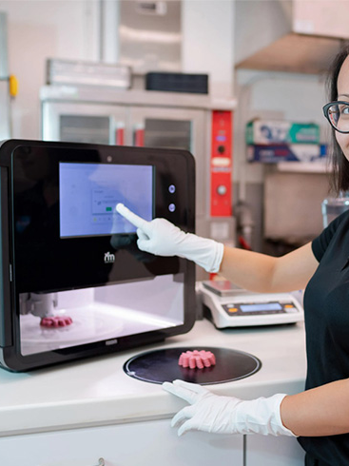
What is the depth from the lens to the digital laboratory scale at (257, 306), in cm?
148.8
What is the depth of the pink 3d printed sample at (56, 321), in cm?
135.1
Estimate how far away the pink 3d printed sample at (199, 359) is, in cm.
117.3
